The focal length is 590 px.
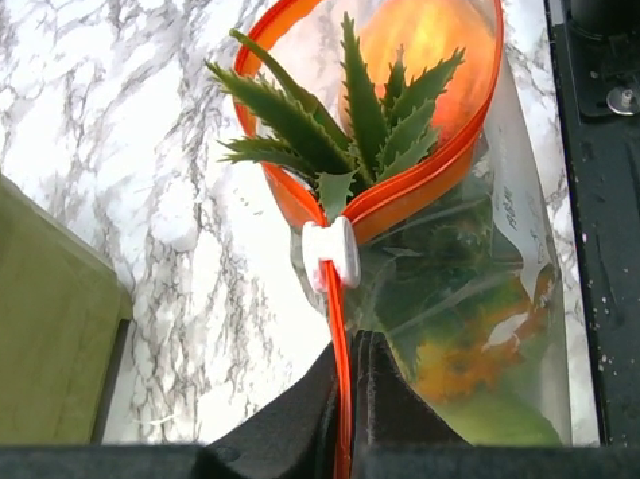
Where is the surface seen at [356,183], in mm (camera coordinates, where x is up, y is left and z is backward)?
(13, -9, -142)

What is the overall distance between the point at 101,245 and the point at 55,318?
0.494ft

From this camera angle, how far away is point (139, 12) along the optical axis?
71.4 cm

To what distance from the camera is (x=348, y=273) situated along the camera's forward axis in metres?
0.123

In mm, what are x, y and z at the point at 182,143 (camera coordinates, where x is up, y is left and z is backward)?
(91, 128, -578)

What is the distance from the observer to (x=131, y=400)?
0.456 meters

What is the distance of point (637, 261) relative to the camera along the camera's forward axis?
14.32 inches

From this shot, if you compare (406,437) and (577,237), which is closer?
(406,437)

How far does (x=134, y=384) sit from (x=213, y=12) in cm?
41.2

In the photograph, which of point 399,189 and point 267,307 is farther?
point 267,307

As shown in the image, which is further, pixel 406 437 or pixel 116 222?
pixel 116 222

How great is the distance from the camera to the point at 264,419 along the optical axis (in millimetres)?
90

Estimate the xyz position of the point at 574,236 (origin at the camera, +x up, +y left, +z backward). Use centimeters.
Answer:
(0.3, -17.8, -39.1)

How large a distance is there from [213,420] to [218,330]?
0.229 ft

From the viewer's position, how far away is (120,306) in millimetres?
476

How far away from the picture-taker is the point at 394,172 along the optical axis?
13.7 centimetres

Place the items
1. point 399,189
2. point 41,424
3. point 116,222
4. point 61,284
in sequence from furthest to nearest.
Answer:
point 116,222 → point 61,284 → point 41,424 → point 399,189

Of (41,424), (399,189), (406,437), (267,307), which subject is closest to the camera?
(406,437)

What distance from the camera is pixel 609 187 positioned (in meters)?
0.396

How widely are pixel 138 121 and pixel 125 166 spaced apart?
0.054 metres

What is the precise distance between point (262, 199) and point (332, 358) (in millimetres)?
394

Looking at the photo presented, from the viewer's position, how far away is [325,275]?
125 mm
